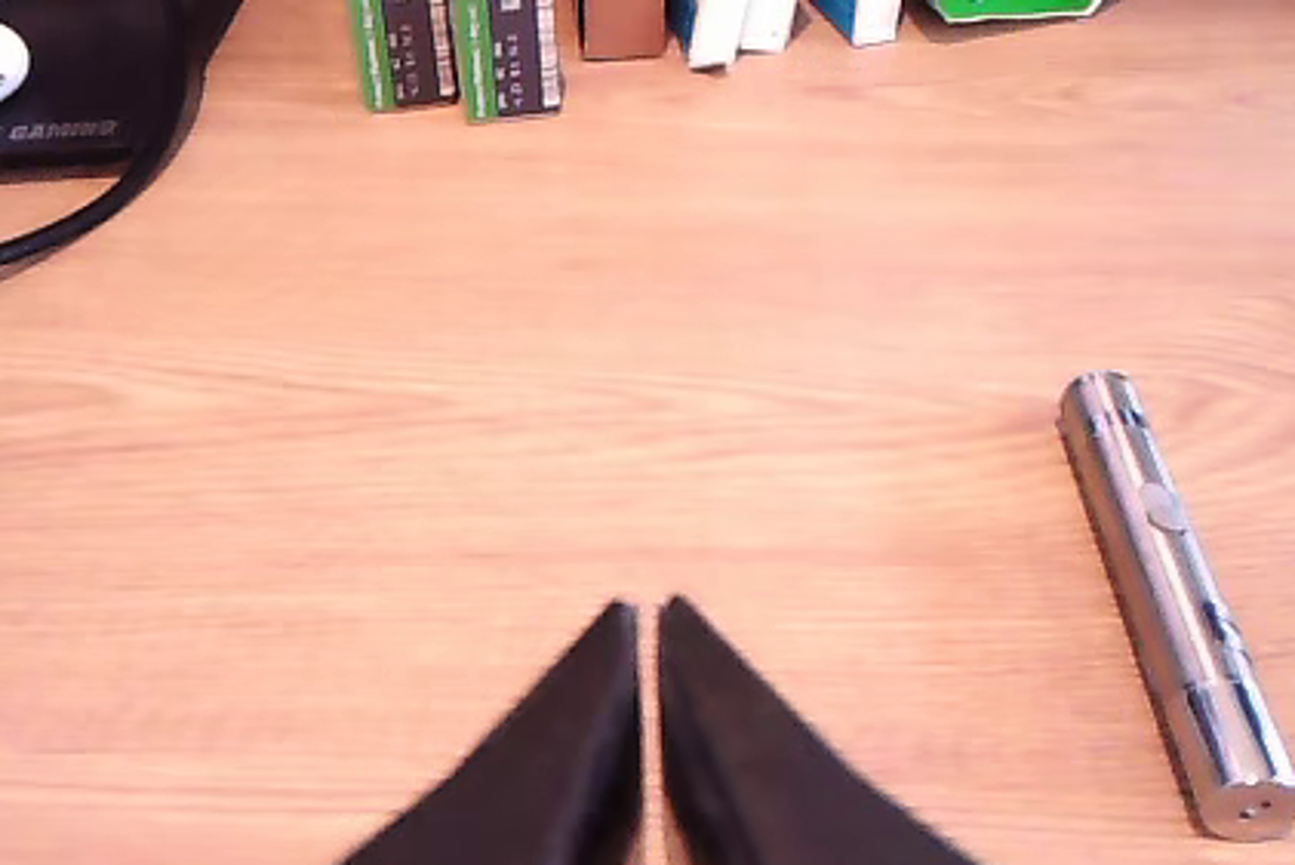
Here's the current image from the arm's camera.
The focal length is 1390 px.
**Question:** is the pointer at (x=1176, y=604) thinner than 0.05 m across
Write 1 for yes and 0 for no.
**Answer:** 1

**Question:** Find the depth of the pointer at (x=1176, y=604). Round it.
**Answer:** About 26 cm from the camera.

